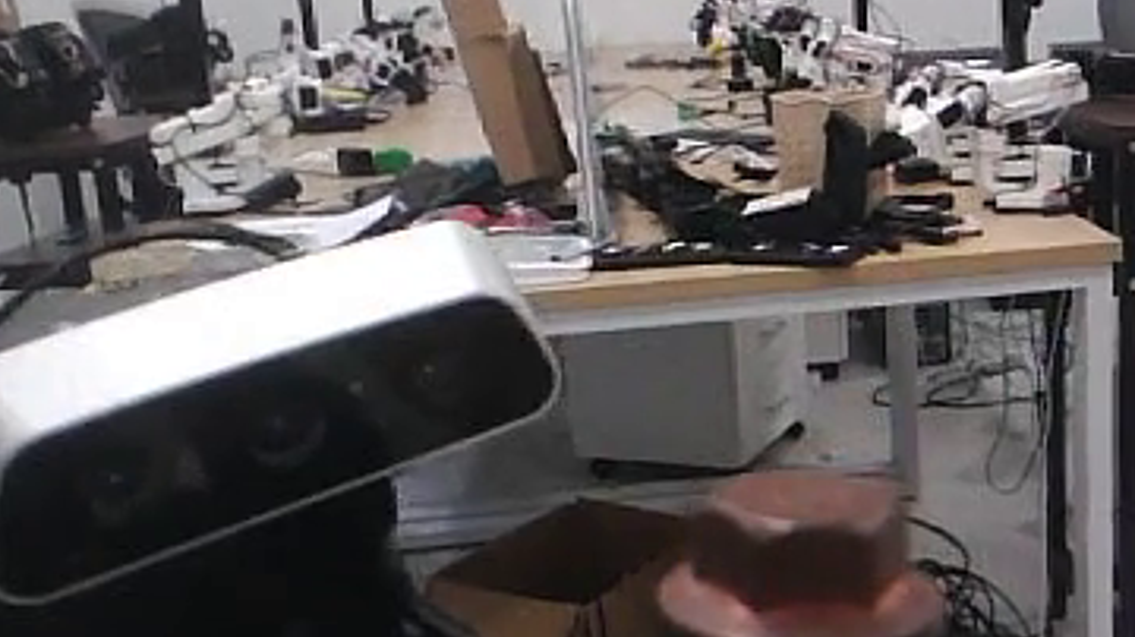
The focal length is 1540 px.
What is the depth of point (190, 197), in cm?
237.2
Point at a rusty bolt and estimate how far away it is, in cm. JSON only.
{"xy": [796, 566], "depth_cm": 10.7}
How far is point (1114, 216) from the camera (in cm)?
203.0
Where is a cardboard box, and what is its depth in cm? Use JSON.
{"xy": [509, 77], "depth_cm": 215.3}
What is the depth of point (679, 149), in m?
2.406
